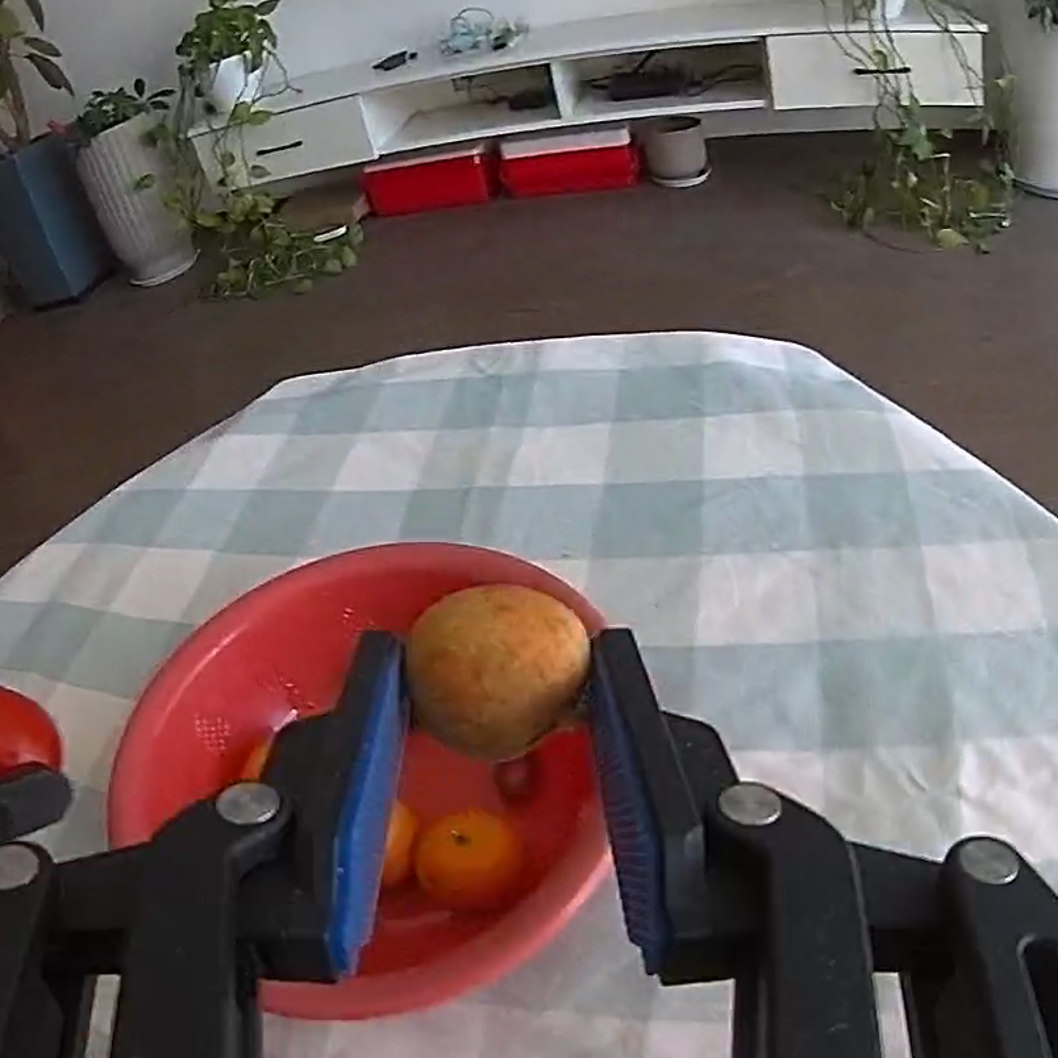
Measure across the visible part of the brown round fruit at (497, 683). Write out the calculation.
Real span ≈ 2.6 cm
Endpoints: (497, 586), (497, 759)
Span in the image = 759 − 586 = 173 px
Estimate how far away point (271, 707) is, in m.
0.324
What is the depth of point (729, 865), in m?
0.075
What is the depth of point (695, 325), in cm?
144.1
